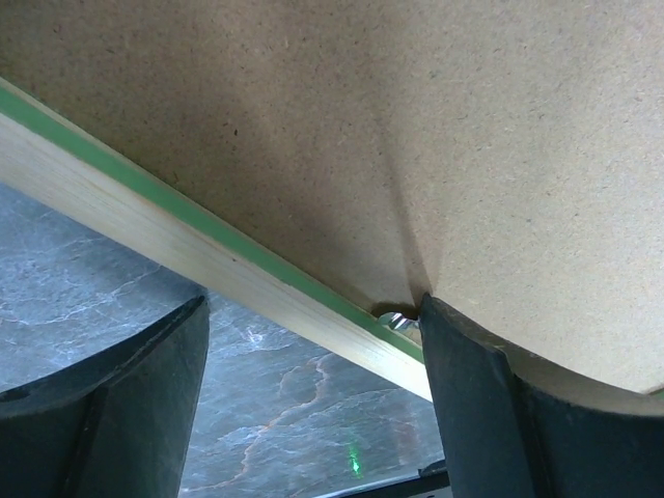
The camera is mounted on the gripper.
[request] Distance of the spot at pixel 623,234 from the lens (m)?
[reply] The spot at pixel 623,234 sits about 0.16 m away.
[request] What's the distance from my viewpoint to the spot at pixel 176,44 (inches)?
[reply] Its depth is about 4 in.
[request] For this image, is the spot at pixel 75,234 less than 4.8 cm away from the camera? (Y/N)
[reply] N.
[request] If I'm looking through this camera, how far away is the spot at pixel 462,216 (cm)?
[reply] Approximately 14 cm.
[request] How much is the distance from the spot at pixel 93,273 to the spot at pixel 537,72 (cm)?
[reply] About 13 cm.
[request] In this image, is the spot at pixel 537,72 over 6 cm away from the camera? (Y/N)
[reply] Y.
